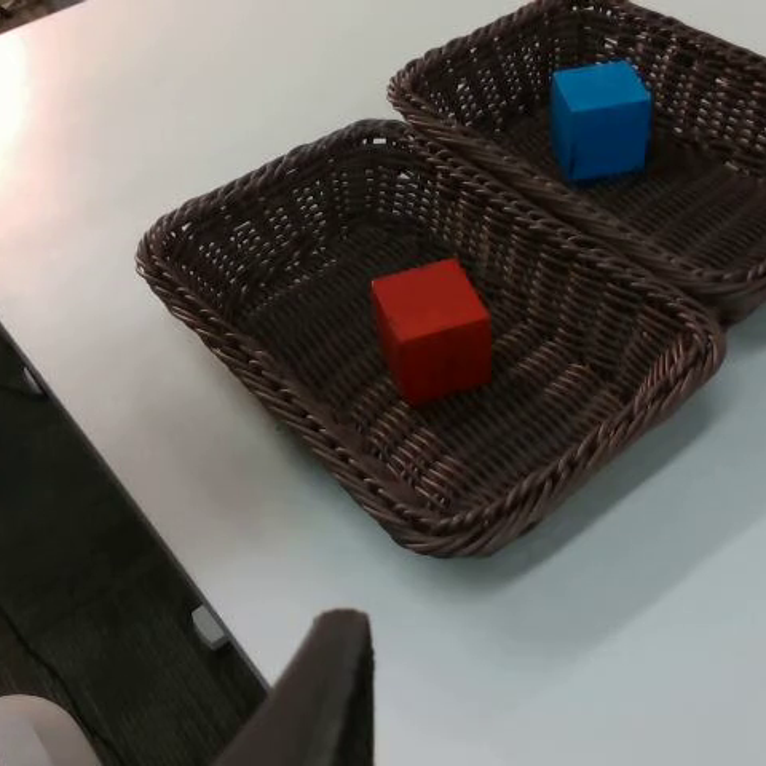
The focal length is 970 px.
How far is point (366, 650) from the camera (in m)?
0.104
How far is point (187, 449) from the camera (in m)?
0.517
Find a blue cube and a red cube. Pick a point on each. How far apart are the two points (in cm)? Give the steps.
Blue cube: at (602, 120), depth: about 59.0 cm
Red cube: at (433, 329), depth: about 47.7 cm
Offset in the image plane: about 17.1 cm
Depth offset = 59.0 - 47.7 = 11.3 cm
Distance = sqrt(offset in the image plane^2 + depth offset^2) = sqrt(17.1^2 + 11.3^2) = 20.5 cm
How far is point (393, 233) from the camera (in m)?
0.609
